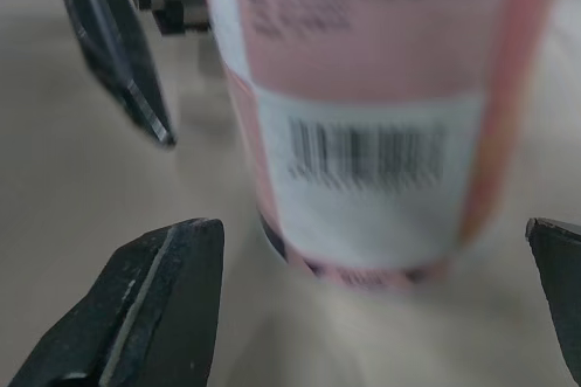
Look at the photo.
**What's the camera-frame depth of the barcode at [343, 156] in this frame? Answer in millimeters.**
Roughly 76 millimeters.

